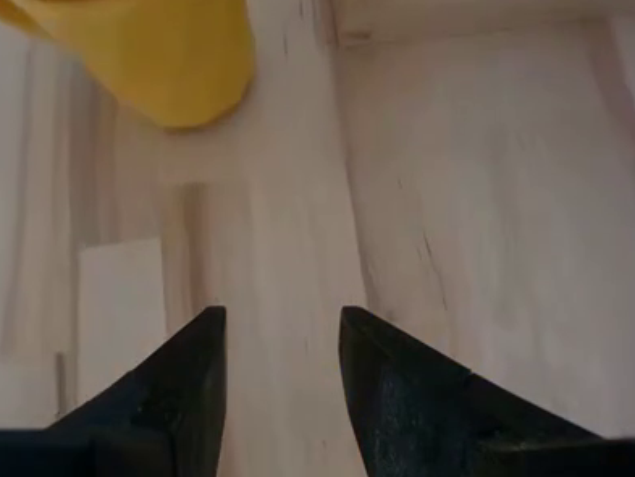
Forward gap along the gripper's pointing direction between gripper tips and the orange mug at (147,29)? 104 mm from the fingertips.
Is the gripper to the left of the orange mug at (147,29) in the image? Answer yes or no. No.
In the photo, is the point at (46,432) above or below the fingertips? In the photo, the point at (46,432) is below the fingertips.
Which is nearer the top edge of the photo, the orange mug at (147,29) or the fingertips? The orange mug at (147,29) is closer to the top edge than the fingertips.
